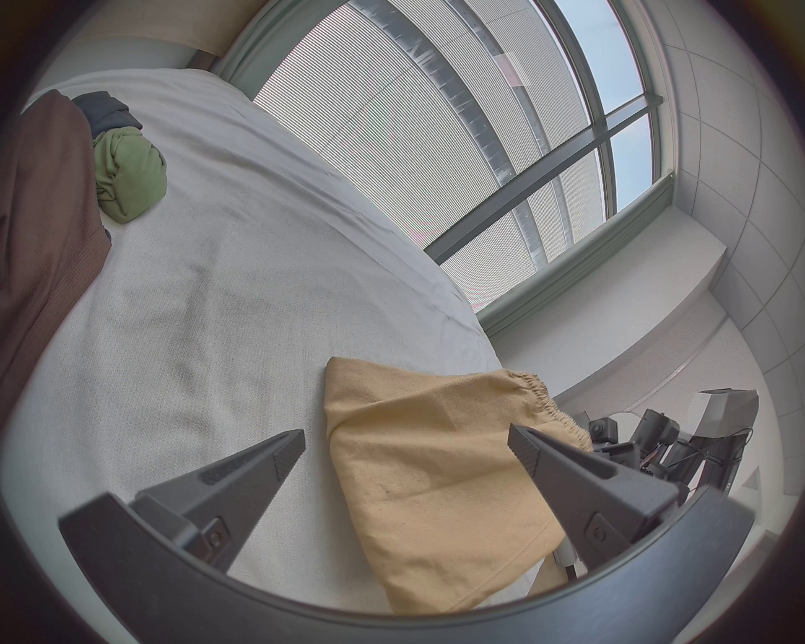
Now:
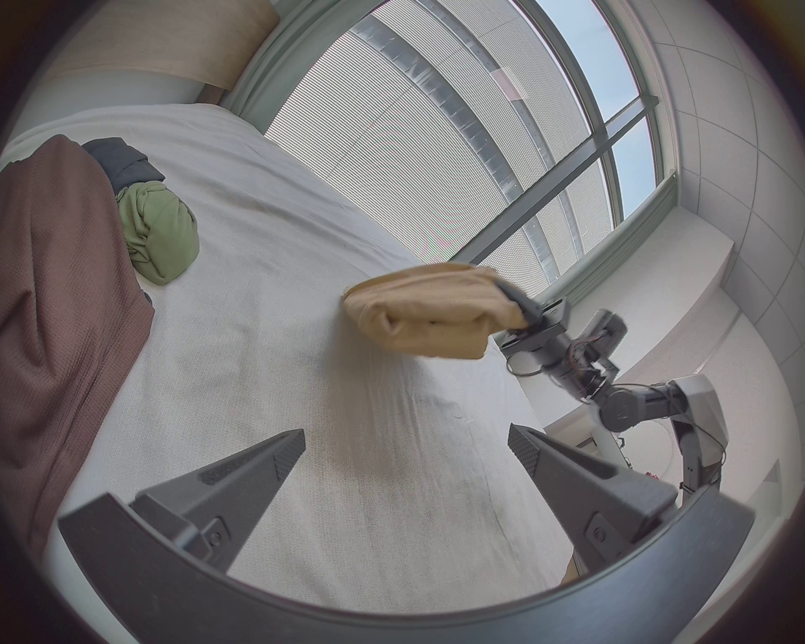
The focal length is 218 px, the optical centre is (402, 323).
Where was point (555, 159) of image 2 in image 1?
[551, 145]
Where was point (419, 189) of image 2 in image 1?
[409, 163]
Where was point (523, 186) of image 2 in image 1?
[517, 172]
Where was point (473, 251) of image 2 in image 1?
[461, 231]
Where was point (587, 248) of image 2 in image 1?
[577, 237]
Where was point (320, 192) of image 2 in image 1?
[304, 157]
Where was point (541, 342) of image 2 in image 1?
moved
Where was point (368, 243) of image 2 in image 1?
[351, 210]
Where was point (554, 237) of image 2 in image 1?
[544, 223]
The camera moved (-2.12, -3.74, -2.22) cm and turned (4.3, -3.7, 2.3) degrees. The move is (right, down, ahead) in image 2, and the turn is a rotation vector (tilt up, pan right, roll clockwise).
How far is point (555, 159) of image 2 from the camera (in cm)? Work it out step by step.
In image 1: (551, 145)
Lens distortion: too large to triangulate
Depth: about 104.5 cm
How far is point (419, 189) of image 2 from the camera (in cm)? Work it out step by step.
In image 1: (409, 163)
Lens distortion: too large to triangulate
Depth: about 109.7 cm
